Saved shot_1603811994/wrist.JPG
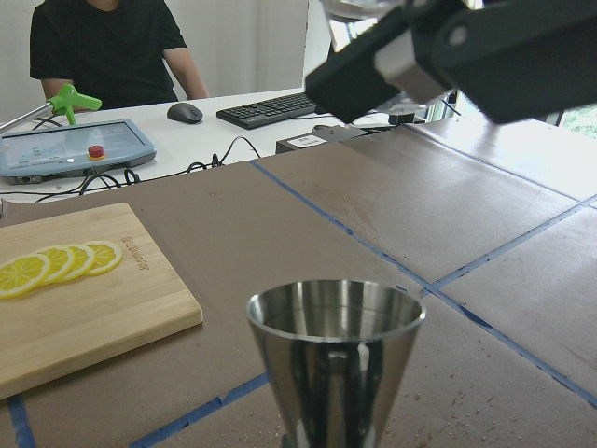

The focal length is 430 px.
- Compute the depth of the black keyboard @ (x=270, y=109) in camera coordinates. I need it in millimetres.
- 1298 mm
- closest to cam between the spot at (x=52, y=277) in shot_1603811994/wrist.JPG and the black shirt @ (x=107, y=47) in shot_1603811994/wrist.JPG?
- The spot at (x=52, y=277) in shot_1603811994/wrist.JPG
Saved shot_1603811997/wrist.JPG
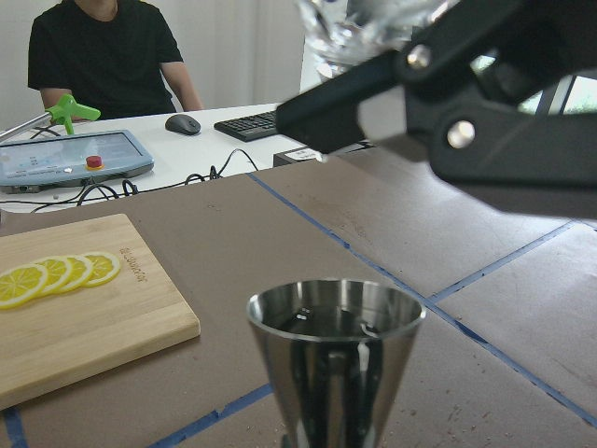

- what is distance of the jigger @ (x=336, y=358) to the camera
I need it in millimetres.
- 102 mm
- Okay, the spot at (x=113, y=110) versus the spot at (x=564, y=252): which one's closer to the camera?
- The spot at (x=564, y=252)
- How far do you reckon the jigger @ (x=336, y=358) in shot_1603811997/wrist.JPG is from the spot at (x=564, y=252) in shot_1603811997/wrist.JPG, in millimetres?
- 644 mm
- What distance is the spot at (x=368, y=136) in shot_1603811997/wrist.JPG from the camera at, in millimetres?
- 114 mm
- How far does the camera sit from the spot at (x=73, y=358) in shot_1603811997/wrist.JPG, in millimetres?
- 358 mm
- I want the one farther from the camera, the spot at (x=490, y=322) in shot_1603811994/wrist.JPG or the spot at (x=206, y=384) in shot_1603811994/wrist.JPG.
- The spot at (x=490, y=322) in shot_1603811994/wrist.JPG
